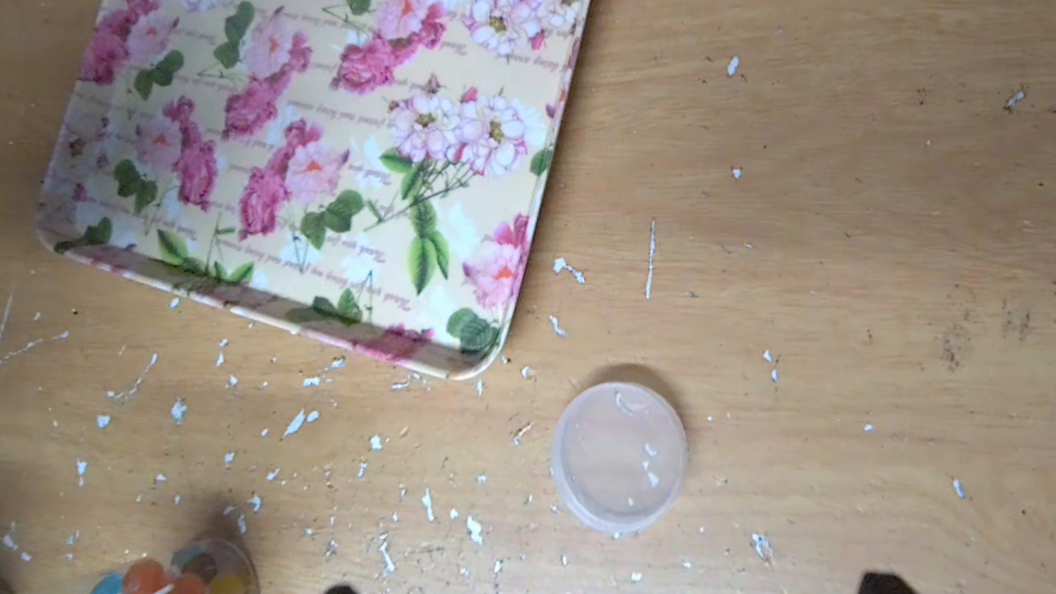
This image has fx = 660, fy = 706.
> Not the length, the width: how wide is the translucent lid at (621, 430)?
2.2 inches.
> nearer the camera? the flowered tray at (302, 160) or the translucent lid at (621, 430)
The translucent lid.
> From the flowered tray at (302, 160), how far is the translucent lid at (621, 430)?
8.1 inches.
